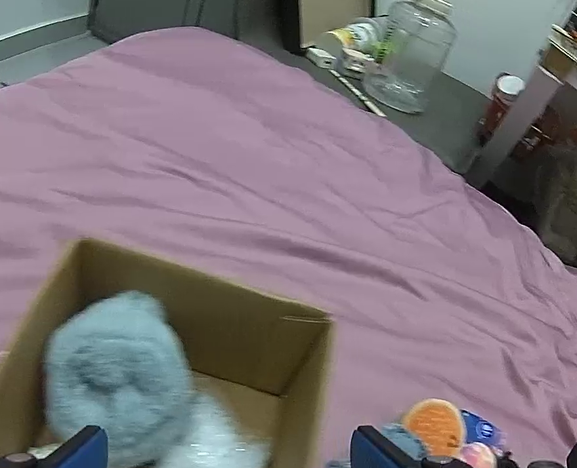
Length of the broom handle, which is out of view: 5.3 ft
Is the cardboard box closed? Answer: No, the box is open at the top.
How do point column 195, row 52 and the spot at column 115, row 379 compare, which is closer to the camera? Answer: the spot at column 115, row 379
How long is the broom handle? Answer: 5.3 ft
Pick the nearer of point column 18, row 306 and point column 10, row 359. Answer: point column 10, row 359
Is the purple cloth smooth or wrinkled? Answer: Wrinkled, with soft creases
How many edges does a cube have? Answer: A cube has 12 edges.
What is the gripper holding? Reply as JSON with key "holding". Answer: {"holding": null}
